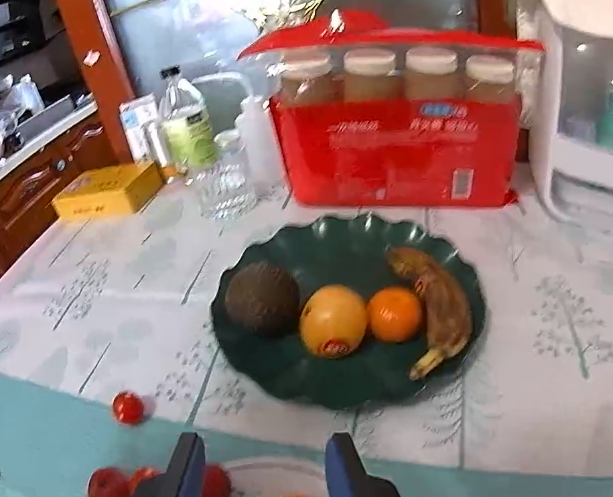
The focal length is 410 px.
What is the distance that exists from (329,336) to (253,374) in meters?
0.064

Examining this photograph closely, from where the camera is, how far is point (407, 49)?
1.325 ft

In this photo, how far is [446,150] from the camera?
44.0 centimetres

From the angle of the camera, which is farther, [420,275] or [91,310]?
[91,310]

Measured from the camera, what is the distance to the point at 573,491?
0.663 ft

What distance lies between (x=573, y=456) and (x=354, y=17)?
1.498 feet

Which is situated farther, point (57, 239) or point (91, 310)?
point (57, 239)

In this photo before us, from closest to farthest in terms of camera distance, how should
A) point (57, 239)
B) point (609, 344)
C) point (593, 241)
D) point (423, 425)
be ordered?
point (423, 425)
point (609, 344)
point (593, 241)
point (57, 239)

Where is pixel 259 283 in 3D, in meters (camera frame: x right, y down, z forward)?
(-0.037, 0.028, 0.325)

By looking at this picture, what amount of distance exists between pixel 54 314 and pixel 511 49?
61.2 centimetres

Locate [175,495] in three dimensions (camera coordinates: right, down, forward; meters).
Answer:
(-0.029, 0.055, 0.076)

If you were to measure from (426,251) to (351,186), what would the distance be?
0.136 metres

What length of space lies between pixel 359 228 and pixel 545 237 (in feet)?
0.742

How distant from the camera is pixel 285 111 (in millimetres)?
439

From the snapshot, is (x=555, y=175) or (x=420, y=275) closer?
(x=420, y=275)

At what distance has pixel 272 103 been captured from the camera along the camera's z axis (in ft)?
1.479

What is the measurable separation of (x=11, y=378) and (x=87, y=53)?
59.5 cm

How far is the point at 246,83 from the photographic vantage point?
56.7 cm

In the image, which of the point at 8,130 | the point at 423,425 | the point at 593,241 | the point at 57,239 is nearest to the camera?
the point at 423,425

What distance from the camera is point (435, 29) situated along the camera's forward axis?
0.547 m

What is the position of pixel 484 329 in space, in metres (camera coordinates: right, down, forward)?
(0.157, 0.064, 0.331)

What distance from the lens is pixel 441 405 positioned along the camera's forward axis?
10.94 inches

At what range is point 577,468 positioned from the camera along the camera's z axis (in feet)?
0.705
